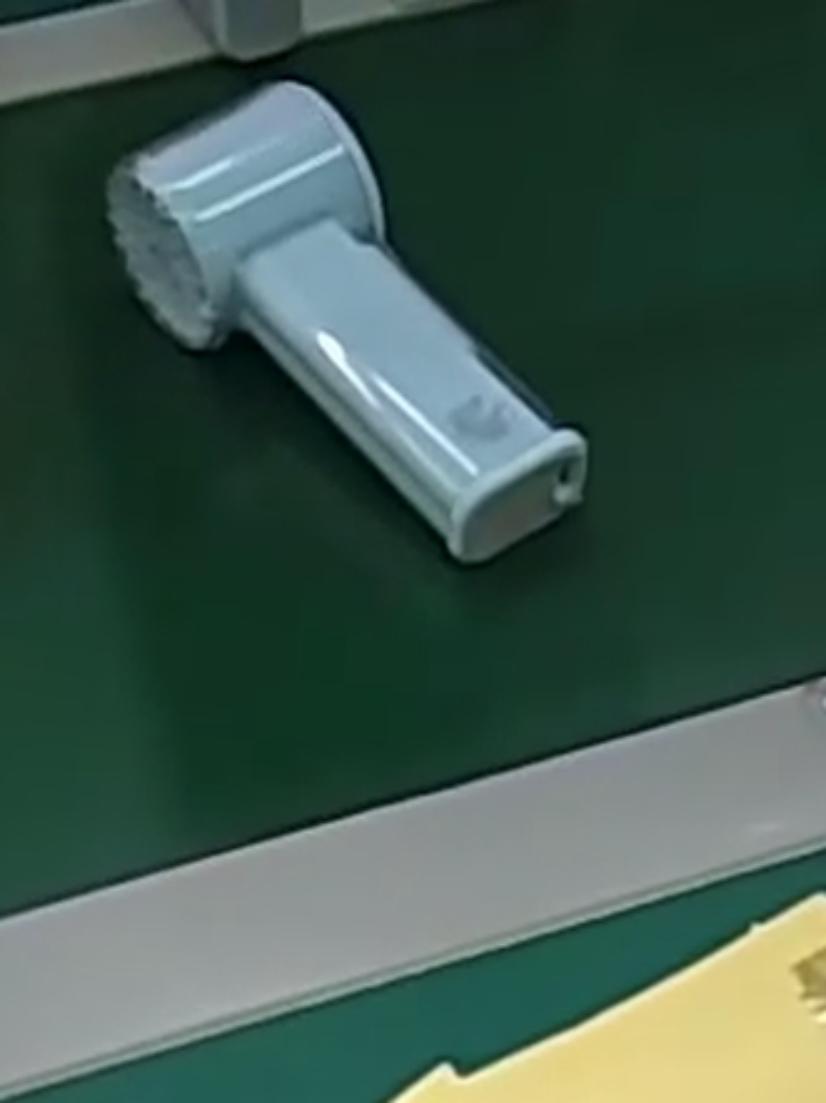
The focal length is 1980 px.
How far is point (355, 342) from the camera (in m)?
0.500
